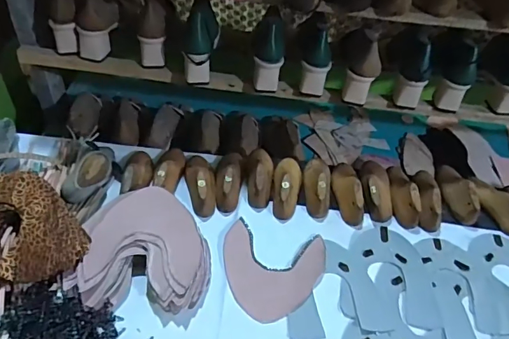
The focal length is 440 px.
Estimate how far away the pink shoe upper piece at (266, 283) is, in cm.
69.3
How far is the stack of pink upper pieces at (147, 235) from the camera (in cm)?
67.0
